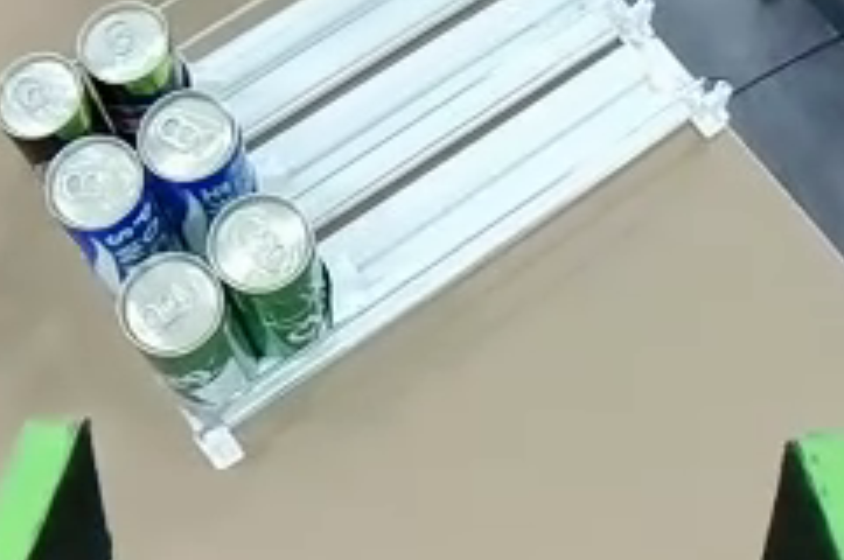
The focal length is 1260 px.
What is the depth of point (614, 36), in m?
0.806
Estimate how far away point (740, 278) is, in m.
0.736
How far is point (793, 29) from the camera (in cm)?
184.4
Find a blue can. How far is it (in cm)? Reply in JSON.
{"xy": [103, 197], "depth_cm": 61.6}
